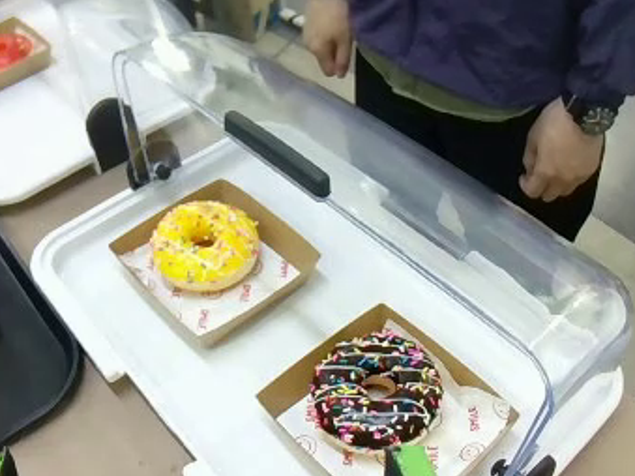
From where this photo was taken, how far away is the yellow donut at x=206, y=244 (millimetres)?
581
From where this photo was taken, how far away is point x=163, y=287 (millimetres)?
568
From where this photo was taken, how far away is the sprinkled donut at x=377, y=390 (millimetres)?
461
From where this photo was taken, how far away is point x=17, y=411 (millimetres)?
495
From where this photo was taken, how far away is point x=0, y=328 (millimetres)?
553
From where this photo was taken, how far away is point x=251, y=450 (millimetres)?
468
